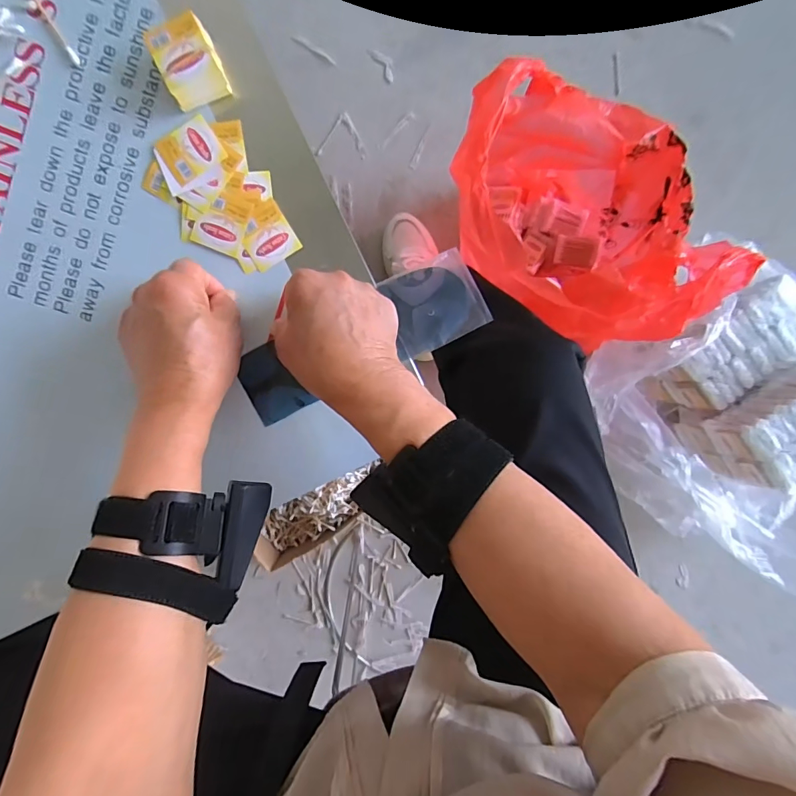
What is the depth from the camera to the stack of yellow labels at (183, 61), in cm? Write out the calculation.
Edges: (168, 19), (210, 103)
True span across the line of sight ≈ 7.0 cm
Apparent span = √((210 - 168)² + (103 - 19)²) = 94 px
Focal length ≈ 430 px
Depth = focal length × true span / apparent span = 430 × 7.0 / 94 = 32.0 cm
